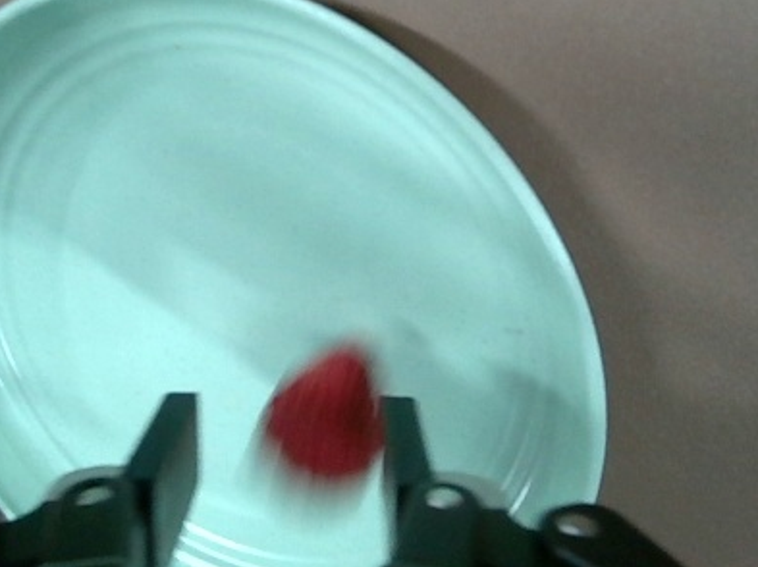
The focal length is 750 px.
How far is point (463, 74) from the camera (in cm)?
16.8
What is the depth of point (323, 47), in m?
0.16
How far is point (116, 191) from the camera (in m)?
0.21
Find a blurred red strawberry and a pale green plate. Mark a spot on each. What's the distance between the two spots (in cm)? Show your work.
Blurred red strawberry: pixel (323, 413), depth ~ 18.1 cm
Pale green plate: pixel (191, 193), depth ~ 20.0 cm
Gap across the image ~ 6.4 cm
Depth gap = 20.0 - 18.1 = 1.9 cm
Total distance = sqrt(gap across the image**2 + depth gap**2) = sqrt(6.4**2 + 1.9**2) = 6.7 cm
